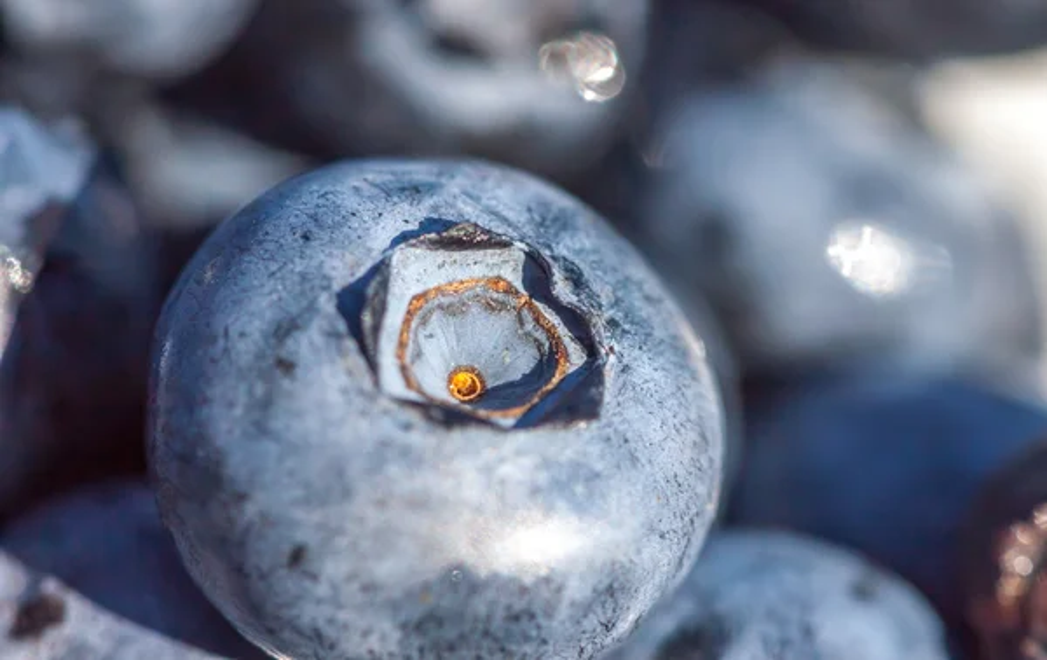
| length estimate for the out-of-focus blueberry at (838, 233) | 1.4 cm |
| camera range to the out-of-focus blueberry at (838, 233) | 4.8 cm |
